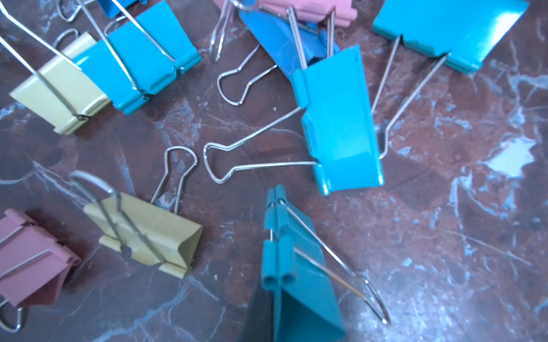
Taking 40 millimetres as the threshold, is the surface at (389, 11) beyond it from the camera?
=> Yes.
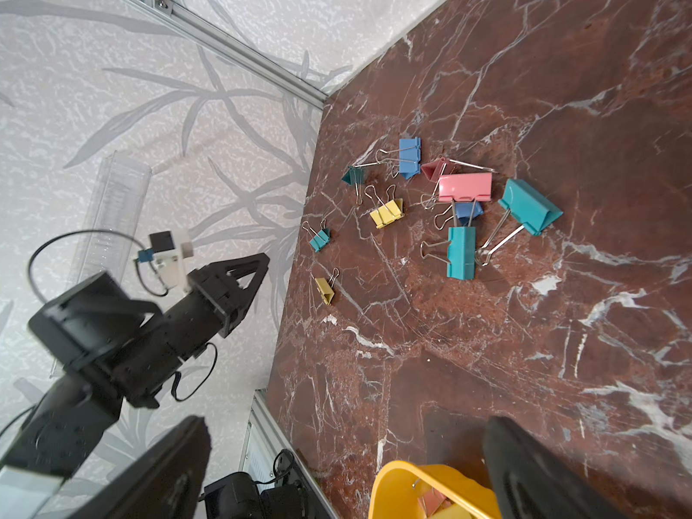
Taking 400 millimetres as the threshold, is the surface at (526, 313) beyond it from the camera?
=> No.
